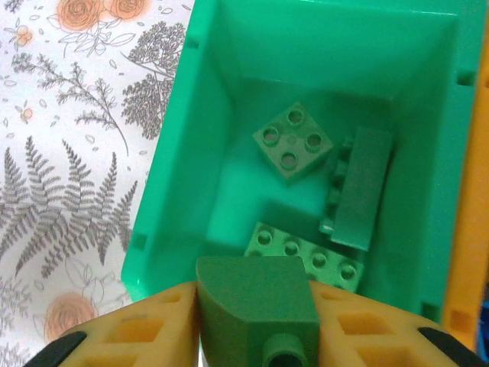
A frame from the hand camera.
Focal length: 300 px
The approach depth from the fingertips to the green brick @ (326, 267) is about 59 mm.
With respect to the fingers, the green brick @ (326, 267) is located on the right.
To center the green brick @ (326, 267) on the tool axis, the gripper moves 43 mm right and 39 mm down.
